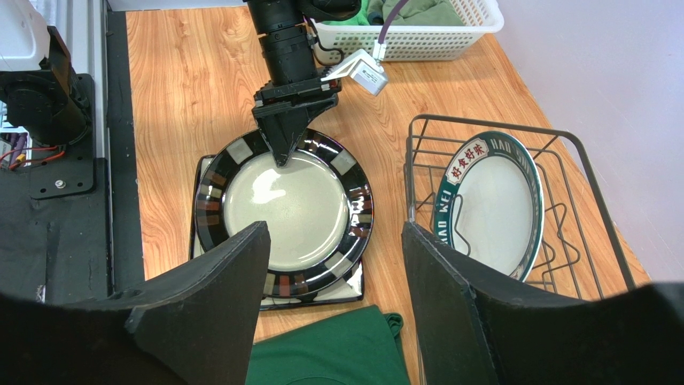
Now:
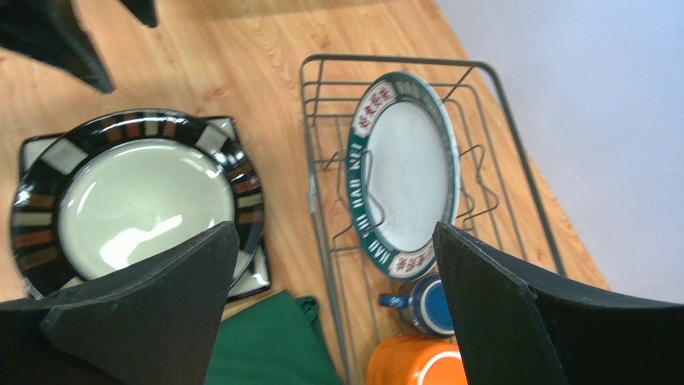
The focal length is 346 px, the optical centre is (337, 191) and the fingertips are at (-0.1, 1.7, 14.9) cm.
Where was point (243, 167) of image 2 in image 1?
[363, 189]
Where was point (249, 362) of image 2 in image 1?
[339, 358]
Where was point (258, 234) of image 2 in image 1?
[360, 248]
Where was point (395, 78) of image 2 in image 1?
[489, 137]
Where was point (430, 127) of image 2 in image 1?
[519, 177]
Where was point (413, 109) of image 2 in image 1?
[504, 162]
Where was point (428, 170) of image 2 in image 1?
[514, 213]
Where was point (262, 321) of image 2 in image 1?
[354, 326]
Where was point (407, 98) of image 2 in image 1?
[499, 152]
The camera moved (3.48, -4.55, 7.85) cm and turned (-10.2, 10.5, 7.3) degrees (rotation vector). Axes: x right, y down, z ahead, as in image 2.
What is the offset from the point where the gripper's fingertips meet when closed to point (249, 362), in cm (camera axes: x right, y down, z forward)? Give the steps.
Match in image 1: (339, 358)
Lens distortion: small
Without the rotation = (339, 358) rotated by (10.2, -10.5, -7.3) degrees = (293, 291)
Disparity in y = 291 - 362 = -71 px
Pixels from centre = 291 - 191 = 100 px
Depth = (focal length * move down - pixels from centre * move ahead) / disparity = (346 * (-4.55) - 100 * 7.85) / (-71) = (-1574.3 - 785) / (-71) = -2359.3 / (-71) = 33.2 cm
Right of the camera: about -8.6 cm
Down from the camera: about 16.6 cm
Offset = (right, down, depth) - fingertips = (-8.6, 16.6, 33.2) - (-0.1, 1.7, 14.9) = (-8.5, 14.9, 18.3) cm
Between the fingers? no
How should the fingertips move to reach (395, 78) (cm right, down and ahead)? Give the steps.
Match in image 1: (489, 137)
Lens distortion: small, but there's too little parallax to triangulate reliably
Estimated depth: about 32.3 cm
Right of the camera = (x - centre x) * depth / focal length = (395 - 337) * 32.3 / 346 = 5.4 cm
Down from the camera = (y - centre y) * depth / focal length = (78 - 191) * 32.3 / 346 = -10.5 cm
Offset = (right, down, depth) - fingertips = (5.4, -10.5, 32.3) - (-0.1, 1.7, 14.9) = (5.5, -12.2, 17.4) cm
Between the fingers? no
